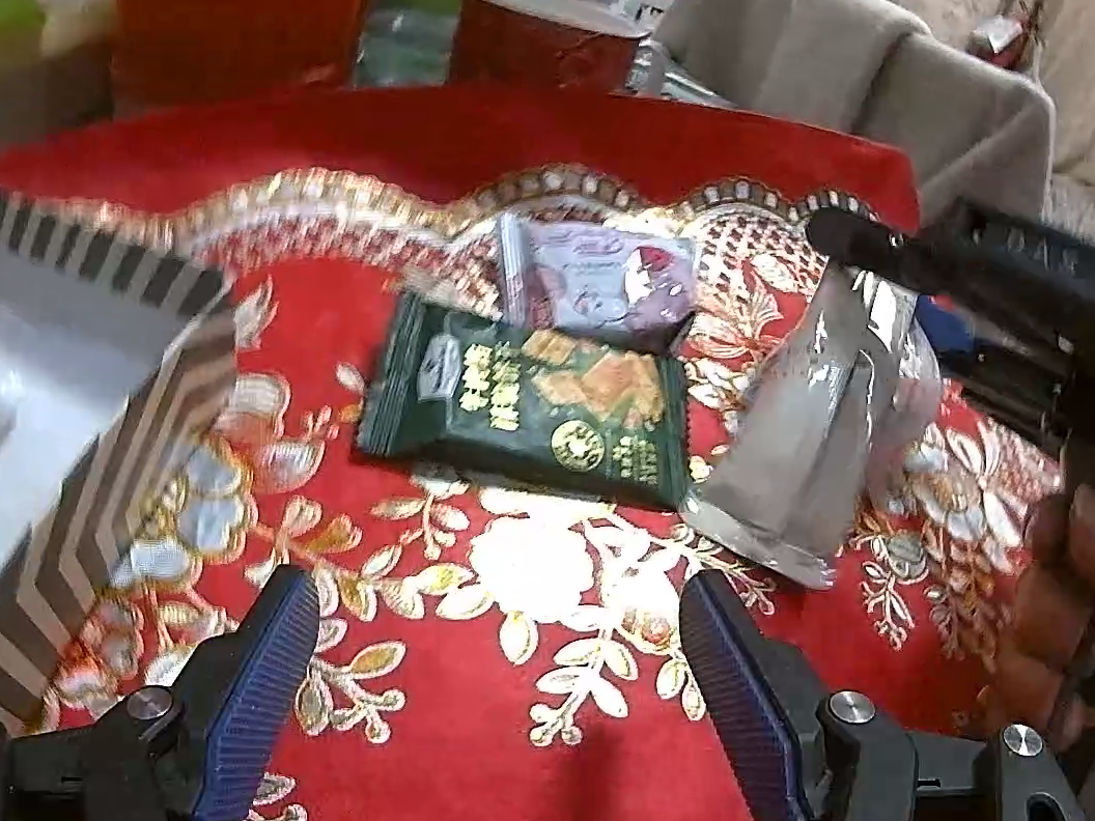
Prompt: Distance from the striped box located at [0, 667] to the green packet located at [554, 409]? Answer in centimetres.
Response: 14.5 cm

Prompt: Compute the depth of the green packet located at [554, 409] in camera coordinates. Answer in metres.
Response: 0.173 m

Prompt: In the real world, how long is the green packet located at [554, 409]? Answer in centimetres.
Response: 9.2 cm

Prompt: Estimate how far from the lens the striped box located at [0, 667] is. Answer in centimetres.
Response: 8.0 cm

